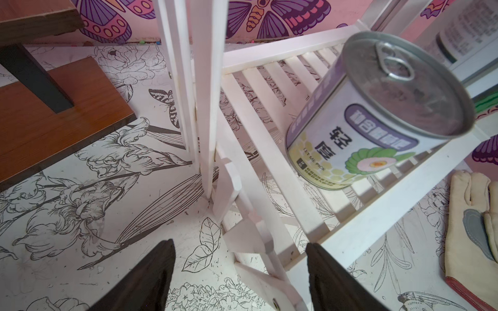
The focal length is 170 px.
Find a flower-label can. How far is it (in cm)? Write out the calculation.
Pixel: (388, 105)
Edges: (343, 48), (395, 163)
Size in the image = sqrt((395 - 343)^2 + (163 - 48)^2) = 126 px
Actual size ≈ 6.8 cm
Depth = focal length * actual size / size in the image = 170 * 6.8 / 126 = 9.2 cm
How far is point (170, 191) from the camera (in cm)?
25.3
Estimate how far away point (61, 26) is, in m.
0.156
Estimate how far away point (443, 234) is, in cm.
29.6
